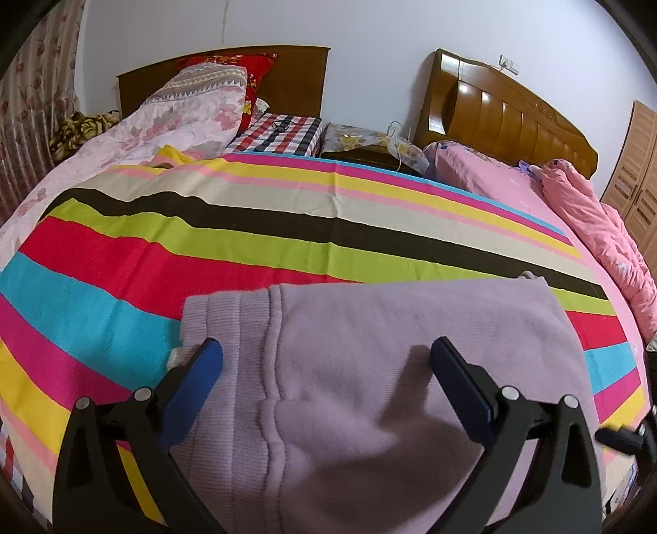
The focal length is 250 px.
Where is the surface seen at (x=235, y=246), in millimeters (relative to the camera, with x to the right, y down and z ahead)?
(-88, -23, 233)

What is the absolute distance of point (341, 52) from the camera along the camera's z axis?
1.06 metres

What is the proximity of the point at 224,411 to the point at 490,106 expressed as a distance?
1.79m

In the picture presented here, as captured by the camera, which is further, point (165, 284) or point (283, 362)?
point (165, 284)

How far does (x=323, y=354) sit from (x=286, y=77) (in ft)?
5.21

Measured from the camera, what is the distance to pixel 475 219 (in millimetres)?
353

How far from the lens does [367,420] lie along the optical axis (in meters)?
0.10

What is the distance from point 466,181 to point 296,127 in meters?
0.87

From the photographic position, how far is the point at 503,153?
4.045 ft

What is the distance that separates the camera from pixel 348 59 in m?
1.09

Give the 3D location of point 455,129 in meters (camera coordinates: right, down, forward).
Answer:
(0.766, -0.839, 1.191)

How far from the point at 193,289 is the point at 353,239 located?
0.17 metres

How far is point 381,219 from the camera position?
0.30 m

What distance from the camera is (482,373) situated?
0.259 ft

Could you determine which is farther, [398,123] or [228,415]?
[398,123]

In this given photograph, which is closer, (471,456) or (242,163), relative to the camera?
(471,456)

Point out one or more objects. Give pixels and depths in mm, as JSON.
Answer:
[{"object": "brown wooden headboard", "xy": [505, 119], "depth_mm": 1096}, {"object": "red pillow", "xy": [251, 70], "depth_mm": 965}, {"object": "floral pink quilt", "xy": [136, 136], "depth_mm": 842}, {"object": "bright multicolour striped bedsheet", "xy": [246, 255], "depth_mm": 227}]

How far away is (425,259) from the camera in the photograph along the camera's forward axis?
0.26m
